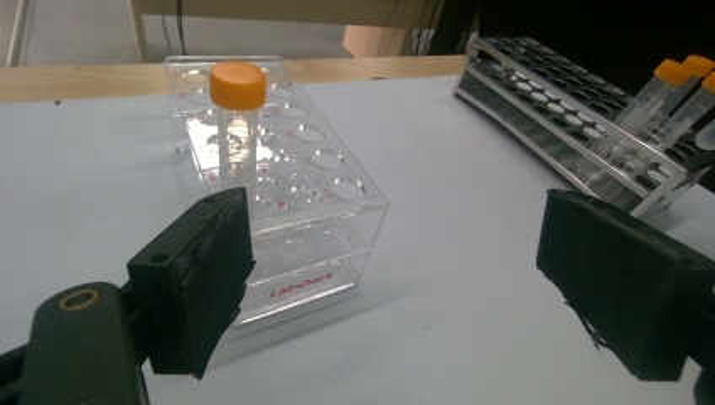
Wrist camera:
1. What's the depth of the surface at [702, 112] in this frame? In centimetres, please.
~30.6 centimetres
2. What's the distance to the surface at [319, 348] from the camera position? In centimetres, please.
~19.2 centimetres
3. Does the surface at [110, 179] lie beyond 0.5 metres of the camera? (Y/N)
N
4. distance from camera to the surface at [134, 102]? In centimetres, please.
~31.0 centimetres
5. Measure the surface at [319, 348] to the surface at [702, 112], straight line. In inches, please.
~14.4 inches
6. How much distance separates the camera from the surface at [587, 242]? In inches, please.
~3.3 inches
